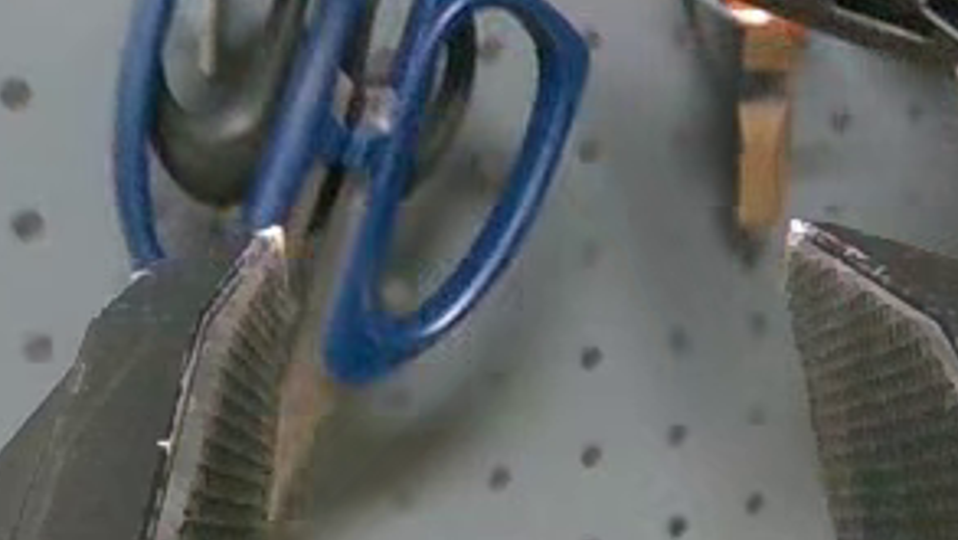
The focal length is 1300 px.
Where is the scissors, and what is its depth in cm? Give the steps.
Position in the image: (305, 135)
Endpoints: (121, 58), (533, 218)
Size in pixels = √((533 - 121)² + (218 - 58)²) = 442 px
True size ≈ 8.1 cm
Depth = focal length × true size / size in pixels = 1300 × 8.1 / 442 = 23.8 cm
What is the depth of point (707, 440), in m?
0.33
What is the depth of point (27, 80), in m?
0.24
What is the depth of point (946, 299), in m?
0.08
